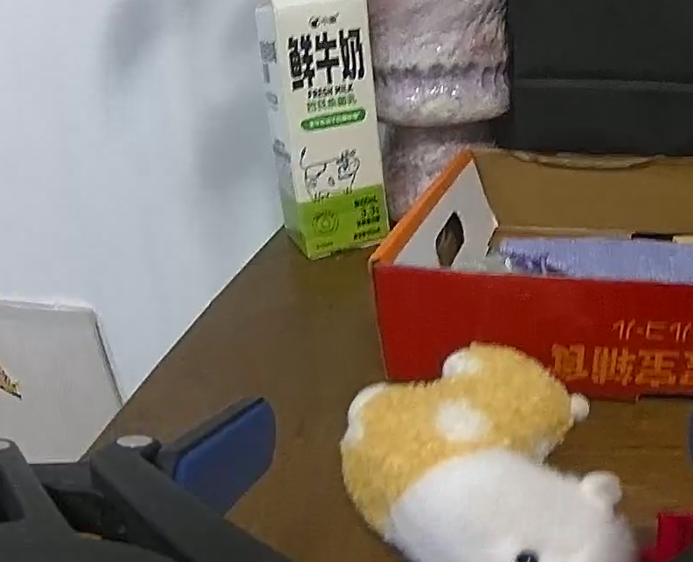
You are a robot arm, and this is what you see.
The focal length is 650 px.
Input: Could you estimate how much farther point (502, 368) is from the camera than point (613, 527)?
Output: 7 cm
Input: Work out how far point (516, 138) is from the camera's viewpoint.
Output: 49 cm
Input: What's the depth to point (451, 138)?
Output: 51 cm
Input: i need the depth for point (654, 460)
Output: 26 cm
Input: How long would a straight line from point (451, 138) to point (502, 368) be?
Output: 29 cm
